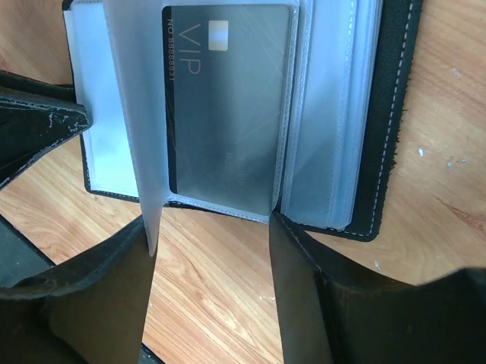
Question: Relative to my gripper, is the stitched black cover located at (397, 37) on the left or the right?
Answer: Right

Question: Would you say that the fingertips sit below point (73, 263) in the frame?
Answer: No

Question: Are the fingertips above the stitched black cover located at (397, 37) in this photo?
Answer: No

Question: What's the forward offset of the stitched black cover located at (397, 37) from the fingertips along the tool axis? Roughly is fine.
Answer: 0.03 metres

